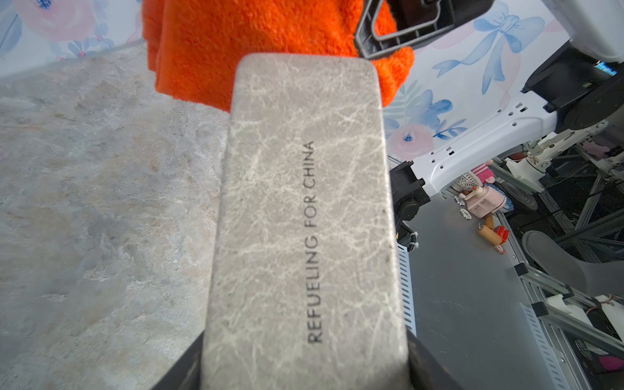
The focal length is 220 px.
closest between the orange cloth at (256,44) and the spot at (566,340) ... the orange cloth at (256,44)
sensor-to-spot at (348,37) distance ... 11.0 cm
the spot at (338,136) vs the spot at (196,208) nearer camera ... the spot at (338,136)
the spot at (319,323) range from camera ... 6.8 cm
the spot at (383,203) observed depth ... 8.3 cm
